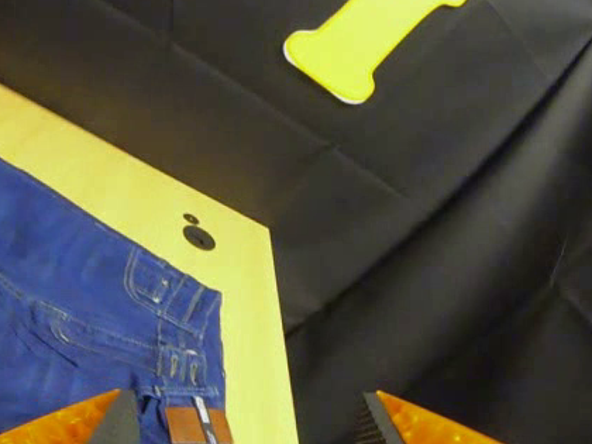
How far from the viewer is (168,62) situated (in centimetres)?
55.8

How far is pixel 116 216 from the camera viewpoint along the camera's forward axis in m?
0.558

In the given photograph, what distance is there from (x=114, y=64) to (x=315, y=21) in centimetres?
28.1

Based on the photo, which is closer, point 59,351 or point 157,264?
point 59,351

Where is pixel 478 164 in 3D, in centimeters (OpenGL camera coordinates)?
(33.0, 11.2, -75.6)

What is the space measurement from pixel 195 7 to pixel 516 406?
769mm

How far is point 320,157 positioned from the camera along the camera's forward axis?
70.8 cm

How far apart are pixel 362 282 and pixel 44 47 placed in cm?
74.8

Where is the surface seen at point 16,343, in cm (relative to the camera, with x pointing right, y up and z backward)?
(-23.2, -12.1, -31.5)

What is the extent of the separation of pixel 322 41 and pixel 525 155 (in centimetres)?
40.8

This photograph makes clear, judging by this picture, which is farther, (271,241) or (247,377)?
(271,241)

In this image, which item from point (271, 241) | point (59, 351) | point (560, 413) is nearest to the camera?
point (59, 351)

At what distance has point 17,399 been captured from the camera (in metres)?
0.277

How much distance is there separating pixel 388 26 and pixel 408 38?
0.124ft

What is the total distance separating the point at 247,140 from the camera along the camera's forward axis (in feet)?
2.194

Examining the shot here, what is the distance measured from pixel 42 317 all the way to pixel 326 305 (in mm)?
687

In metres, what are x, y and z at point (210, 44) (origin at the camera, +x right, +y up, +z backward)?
(-0.109, 0.267, -0.547)

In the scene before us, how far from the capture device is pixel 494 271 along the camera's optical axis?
696 millimetres

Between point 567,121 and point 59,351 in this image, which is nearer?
point 59,351

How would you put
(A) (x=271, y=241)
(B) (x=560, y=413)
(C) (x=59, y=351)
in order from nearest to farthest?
(C) (x=59, y=351), (B) (x=560, y=413), (A) (x=271, y=241)

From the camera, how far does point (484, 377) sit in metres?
0.628

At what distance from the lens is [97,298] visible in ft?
1.390

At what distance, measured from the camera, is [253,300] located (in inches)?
24.62
